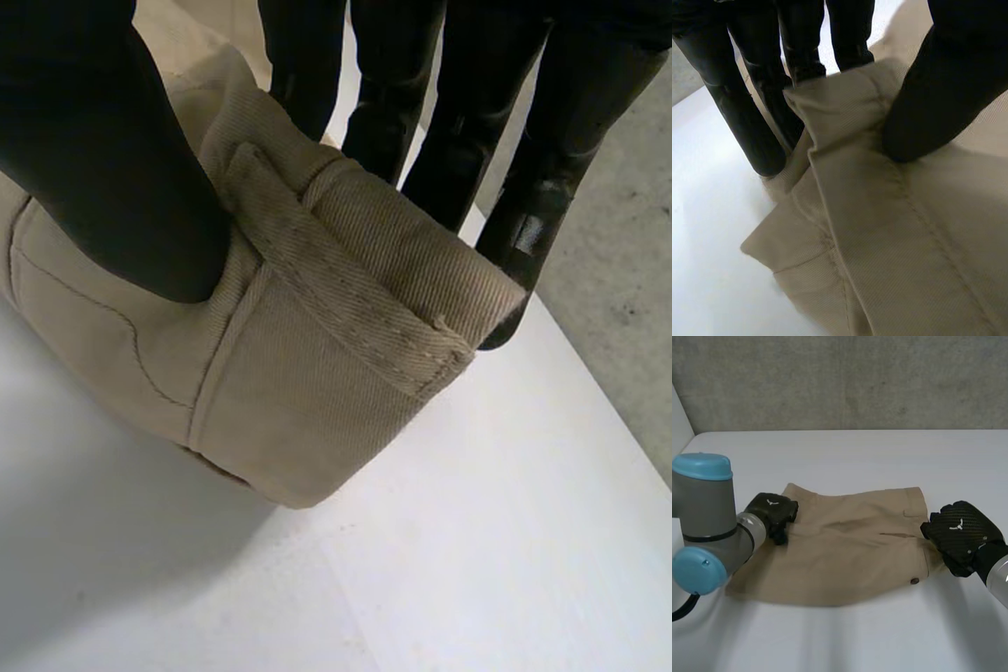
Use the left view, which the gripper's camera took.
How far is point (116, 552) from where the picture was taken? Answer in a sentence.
The depth of point (116, 552) is 17.4 centimeters.
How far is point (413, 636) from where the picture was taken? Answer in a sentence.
The depth of point (413, 636) is 24.0 centimeters.
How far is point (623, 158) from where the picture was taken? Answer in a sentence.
The depth of point (623, 158) is 64.5 centimeters.
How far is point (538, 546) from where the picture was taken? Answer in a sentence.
The depth of point (538, 546) is 35.8 centimeters.
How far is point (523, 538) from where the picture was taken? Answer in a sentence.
The depth of point (523, 538) is 35.1 centimeters.
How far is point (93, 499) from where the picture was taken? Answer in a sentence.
The depth of point (93, 499) is 18.0 centimeters.
